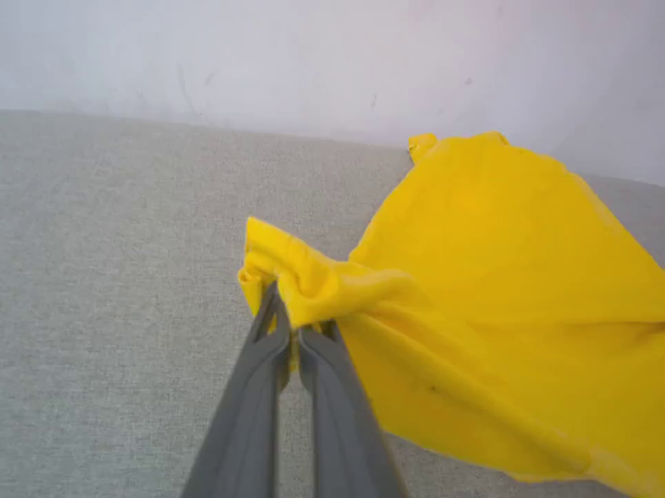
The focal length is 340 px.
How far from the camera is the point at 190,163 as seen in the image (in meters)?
0.307

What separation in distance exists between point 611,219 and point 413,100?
0.299 m

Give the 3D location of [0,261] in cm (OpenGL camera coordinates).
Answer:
(-21.9, -0.8, -20.4)

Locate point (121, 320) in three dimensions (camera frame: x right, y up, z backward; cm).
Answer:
(-12.7, -4.3, -19.6)

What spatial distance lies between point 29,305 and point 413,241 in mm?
269

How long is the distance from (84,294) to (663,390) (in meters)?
0.387

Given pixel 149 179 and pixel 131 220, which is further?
pixel 149 179

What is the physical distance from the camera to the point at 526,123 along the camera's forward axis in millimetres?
565

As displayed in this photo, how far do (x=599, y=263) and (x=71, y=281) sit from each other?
0.404 meters

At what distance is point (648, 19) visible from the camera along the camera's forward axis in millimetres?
448

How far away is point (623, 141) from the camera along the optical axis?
62.1 centimetres

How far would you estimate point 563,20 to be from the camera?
439 millimetres

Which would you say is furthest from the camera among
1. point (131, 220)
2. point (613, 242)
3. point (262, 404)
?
point (613, 242)

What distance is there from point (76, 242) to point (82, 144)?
0.131 m

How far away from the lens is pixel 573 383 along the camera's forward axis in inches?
9.17

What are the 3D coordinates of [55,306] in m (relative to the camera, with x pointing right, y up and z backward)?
(-0.168, -0.035, -0.193)

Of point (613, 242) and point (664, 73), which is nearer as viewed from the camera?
point (613, 242)

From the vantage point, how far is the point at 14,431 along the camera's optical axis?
15.3 centimetres

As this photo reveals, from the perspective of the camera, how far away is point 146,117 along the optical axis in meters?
0.475

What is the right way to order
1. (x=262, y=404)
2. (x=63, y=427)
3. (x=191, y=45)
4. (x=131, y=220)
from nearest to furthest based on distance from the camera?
(x=262, y=404)
(x=63, y=427)
(x=131, y=220)
(x=191, y=45)

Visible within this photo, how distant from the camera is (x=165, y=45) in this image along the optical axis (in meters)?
0.402

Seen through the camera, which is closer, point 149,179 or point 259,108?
point 149,179

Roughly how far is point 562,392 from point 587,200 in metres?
0.191
